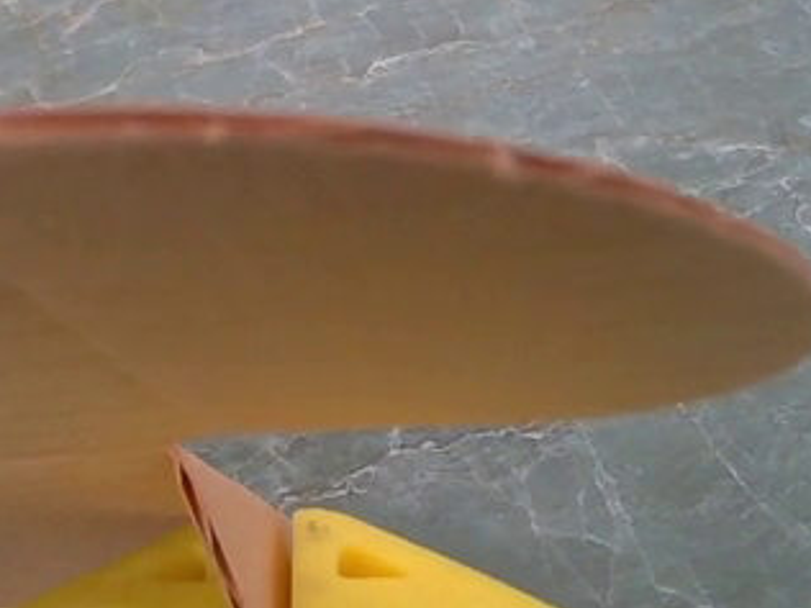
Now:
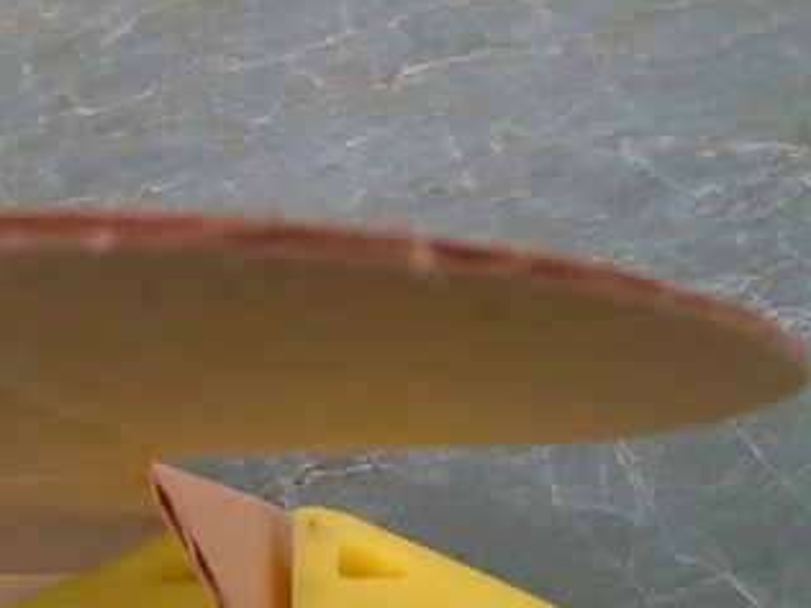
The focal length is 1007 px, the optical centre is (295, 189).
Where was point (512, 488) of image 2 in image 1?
[489, 515]
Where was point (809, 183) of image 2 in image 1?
[786, 187]
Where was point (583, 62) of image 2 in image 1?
[557, 56]
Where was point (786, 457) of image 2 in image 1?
[765, 481]
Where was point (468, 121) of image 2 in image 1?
[440, 119]
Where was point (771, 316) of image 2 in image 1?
hidden
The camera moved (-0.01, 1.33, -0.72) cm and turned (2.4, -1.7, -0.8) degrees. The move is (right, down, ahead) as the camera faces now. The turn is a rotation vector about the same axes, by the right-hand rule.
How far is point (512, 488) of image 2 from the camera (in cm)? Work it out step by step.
In image 1: (489, 515)
Lens distortion: small
Corrected for the turn = (489, 515) rotated by (-2.4, 1.7, 0.8) degrees = (518, 567)
Parallax in y = 567 − 488 = 79 px
Pixels from centre = 567 − 189 = 378 px
Depth = (focal length × move down − pixels from centre × move ahead) / parallax = (1007 × 1.33 − 378 × (-0.72)) / 79 = (1339.31 − (-272.16)) / 79 = 1611.47 / 79 = 20.4 cm
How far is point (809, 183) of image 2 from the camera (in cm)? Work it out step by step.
In image 1: (786, 187)
Lens distortion: small
Corrected for the turn = (786, 187) rotated by (-2.4, 1.7, 0.8) degrees = (824, 237)
Parallax in y = 237 − 183 = 54 px
Pixels from centre = 237 − 189 = 48 px
Depth = (focal length × move down − pixels from centre × move ahead) / parallax = (1007 × 1.33 − 48 × (-0.72)) / 54 = (1339.31 − (-34.56)) / 54 = 1373.87 / 54 = 25.4 cm
